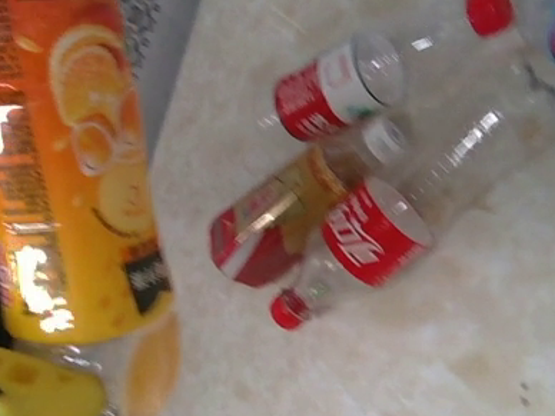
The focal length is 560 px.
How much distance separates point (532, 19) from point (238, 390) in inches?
14.31

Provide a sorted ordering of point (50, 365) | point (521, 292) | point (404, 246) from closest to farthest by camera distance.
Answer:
point (50, 365)
point (521, 292)
point (404, 246)

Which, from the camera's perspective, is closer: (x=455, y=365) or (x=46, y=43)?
(x=46, y=43)

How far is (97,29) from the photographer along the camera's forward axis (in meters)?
0.182

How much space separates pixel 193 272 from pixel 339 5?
31.5 cm

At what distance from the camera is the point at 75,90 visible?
0.179 meters

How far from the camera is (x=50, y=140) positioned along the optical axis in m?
0.179

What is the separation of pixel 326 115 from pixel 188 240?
0.260 metres

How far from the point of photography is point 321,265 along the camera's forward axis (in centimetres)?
39.6

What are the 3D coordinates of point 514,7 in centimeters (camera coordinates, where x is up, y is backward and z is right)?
(14.1, -40.8, 16.7)

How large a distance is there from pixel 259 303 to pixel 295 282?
0.094 metres

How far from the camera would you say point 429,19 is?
1.538ft

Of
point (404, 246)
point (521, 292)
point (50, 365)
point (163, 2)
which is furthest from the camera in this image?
point (163, 2)

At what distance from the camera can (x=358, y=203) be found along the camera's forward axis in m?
0.369

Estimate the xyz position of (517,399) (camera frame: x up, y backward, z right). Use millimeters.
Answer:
(-108, -310, 134)

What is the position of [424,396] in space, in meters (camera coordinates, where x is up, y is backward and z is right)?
(-0.121, -0.354, 0.094)

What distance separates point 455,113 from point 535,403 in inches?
8.14

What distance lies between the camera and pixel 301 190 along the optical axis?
16.50 inches

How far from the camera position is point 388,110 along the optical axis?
1.539ft

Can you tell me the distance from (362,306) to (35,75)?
0.997 feet

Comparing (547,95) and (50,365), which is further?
(547,95)

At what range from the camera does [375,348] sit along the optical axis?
0.396 m
